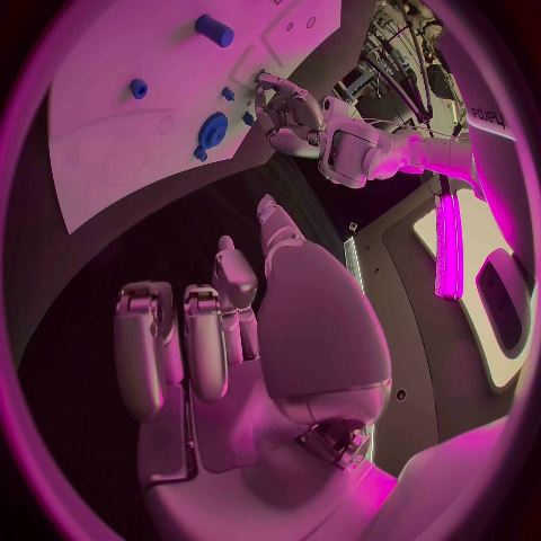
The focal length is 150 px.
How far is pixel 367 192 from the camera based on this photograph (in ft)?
7.030

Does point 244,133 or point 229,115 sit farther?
point 244,133

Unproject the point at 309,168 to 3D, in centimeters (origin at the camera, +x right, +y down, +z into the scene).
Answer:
(70.7, -135.1, 223.3)

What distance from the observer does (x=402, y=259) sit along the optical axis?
144.0cm

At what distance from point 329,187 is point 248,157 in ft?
7.395

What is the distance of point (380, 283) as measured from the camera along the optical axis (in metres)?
1.528

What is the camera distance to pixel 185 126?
6.54 inches

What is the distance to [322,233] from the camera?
6.850 feet

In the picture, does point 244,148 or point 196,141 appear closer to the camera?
point 196,141

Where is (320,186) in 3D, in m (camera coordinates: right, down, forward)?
(0.905, -1.128, 2.299)

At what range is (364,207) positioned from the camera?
2.251 meters

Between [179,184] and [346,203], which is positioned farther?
[346,203]

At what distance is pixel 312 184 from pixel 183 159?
2.494 metres

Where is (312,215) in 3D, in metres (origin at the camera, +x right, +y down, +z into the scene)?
(0.638, -0.607, 1.985)

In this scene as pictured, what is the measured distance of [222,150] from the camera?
0.311 meters

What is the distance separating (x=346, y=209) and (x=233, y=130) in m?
2.592

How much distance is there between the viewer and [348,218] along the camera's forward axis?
2.376 m

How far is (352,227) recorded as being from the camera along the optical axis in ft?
7.920

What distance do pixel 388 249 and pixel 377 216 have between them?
2.705 ft

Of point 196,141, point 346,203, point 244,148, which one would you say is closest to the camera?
point 196,141

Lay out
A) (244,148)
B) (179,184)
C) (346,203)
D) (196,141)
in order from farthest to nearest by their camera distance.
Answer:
(346,203)
(244,148)
(179,184)
(196,141)

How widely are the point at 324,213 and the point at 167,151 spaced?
100.90 inches

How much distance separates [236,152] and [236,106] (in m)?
0.173
